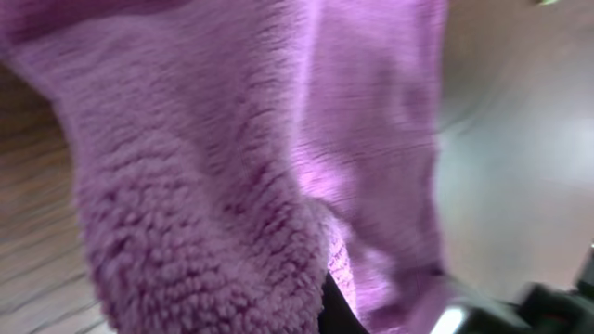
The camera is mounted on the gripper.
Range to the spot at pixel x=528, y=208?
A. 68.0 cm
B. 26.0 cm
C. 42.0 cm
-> C
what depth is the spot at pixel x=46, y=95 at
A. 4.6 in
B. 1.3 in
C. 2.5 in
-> A
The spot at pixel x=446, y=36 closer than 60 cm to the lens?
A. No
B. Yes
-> B
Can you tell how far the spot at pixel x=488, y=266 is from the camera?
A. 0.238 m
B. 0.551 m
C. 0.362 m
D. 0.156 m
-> C
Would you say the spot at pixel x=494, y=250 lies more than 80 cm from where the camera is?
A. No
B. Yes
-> A
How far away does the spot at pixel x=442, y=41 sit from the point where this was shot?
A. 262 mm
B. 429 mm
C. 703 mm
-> A
